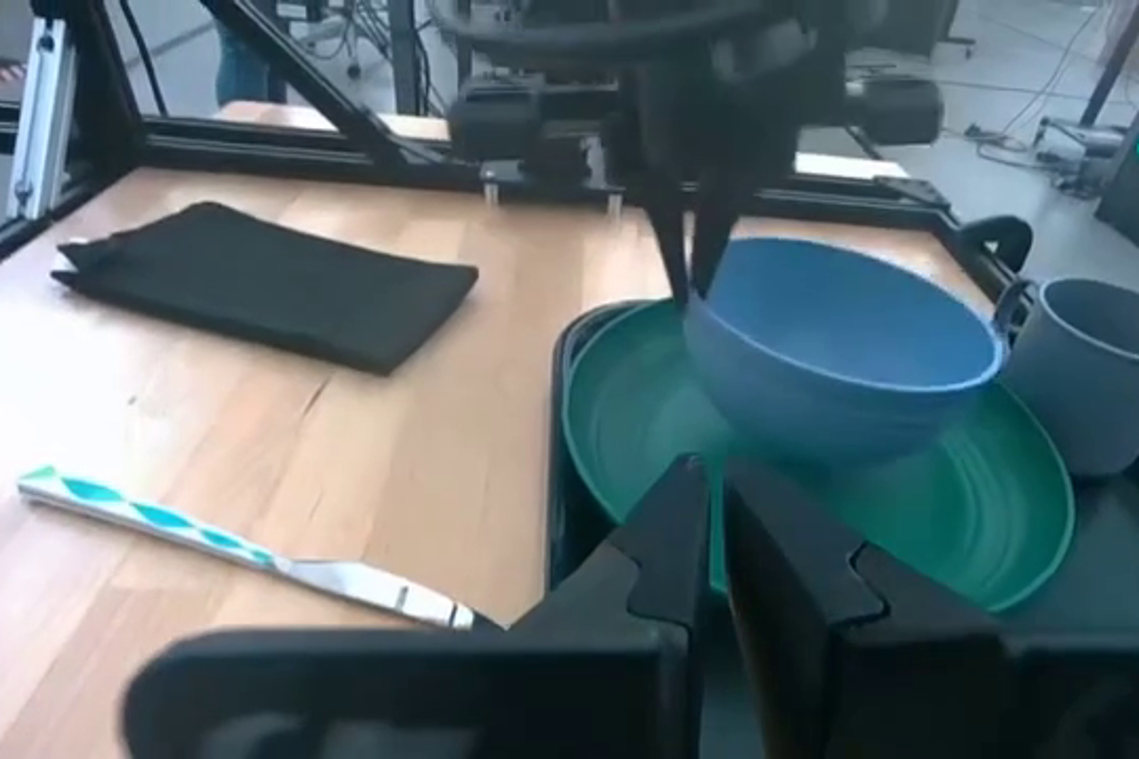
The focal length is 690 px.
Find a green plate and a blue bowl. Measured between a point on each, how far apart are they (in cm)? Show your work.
Green plate: at (977, 528), depth ≈ 32.9 cm
Blue bowl: at (840, 348), depth ≈ 38.8 cm
Offset in the image plane ≈ 10.3 cm
Depth offset = 38.8 − 32.9 = 5.9 cm
Distance = √(offset in the image plane² + depth offset²) = √(10.3² + 5.9²) = 11.9 cm
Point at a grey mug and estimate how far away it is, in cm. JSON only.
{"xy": [1114, 370], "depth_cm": 33.9}
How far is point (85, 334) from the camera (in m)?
0.383
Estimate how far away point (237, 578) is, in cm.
27.5
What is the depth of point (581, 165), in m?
0.604
